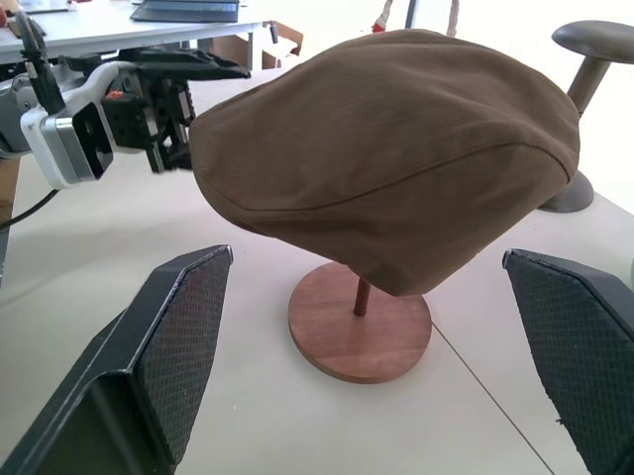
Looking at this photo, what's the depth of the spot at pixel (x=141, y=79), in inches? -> 10.3 in
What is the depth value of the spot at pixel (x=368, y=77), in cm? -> 20.5 cm
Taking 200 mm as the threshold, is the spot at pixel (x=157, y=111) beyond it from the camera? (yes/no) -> yes
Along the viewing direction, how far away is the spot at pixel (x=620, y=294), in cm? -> 7.0 cm
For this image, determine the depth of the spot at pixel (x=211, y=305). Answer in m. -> 0.088 m
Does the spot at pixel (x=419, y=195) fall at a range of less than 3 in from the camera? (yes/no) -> no
